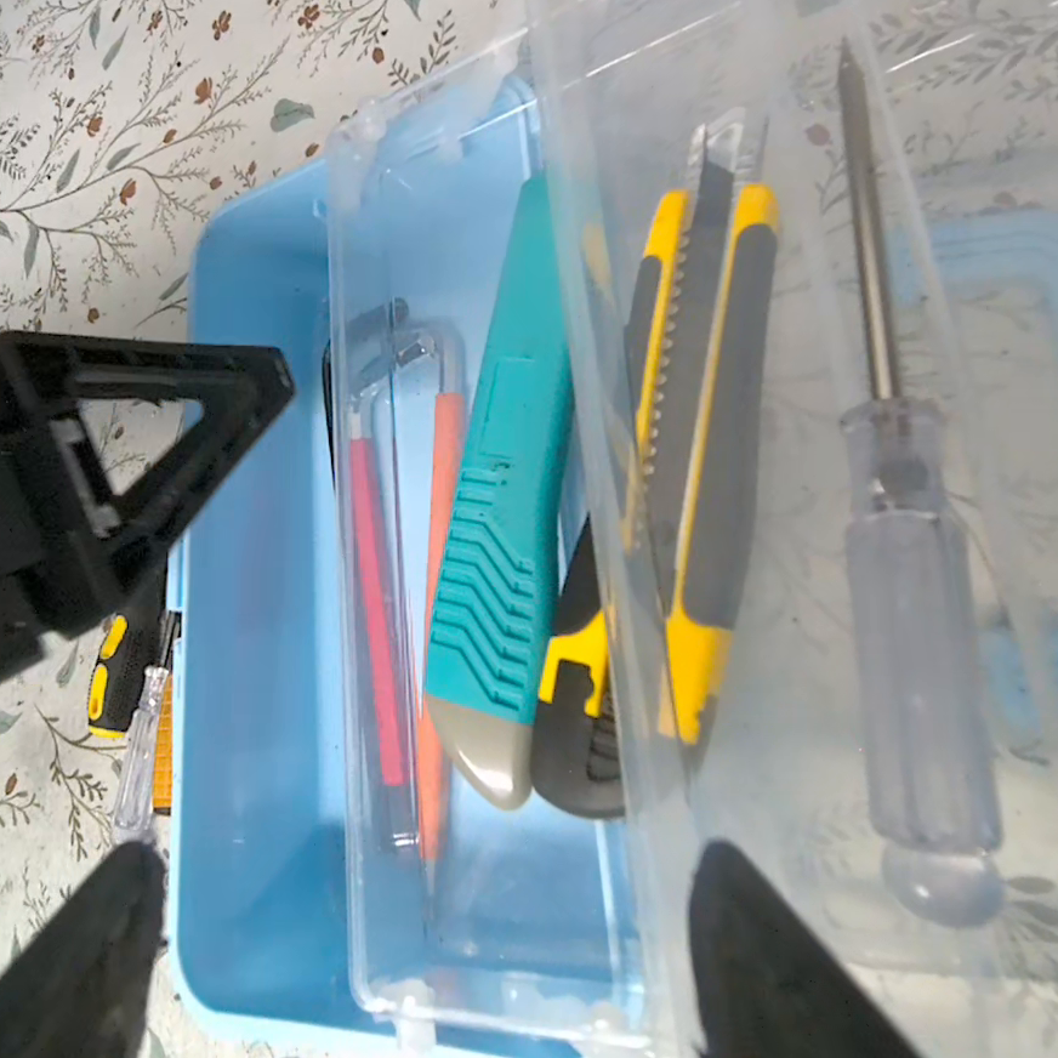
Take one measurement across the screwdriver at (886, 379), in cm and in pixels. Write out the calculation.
True size: about 14.2 cm
Edges: (849, 48), (947, 925)
Apparent size = sqrt((947 - 849)^2 + (925 - 48)^2) = 882 px
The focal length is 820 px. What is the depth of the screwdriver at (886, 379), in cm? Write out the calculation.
Distance from the camera = focal length * true size / apparent size = 820 * 14.2 / 882 = 13.2 cm
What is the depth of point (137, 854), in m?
0.091
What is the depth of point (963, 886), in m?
0.118
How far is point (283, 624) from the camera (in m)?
0.323
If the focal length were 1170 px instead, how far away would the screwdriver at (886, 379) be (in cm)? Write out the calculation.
Distance from the camera = focal length * true size / apparent size = 1170 * 14.2 / 882 = 18.8 cm
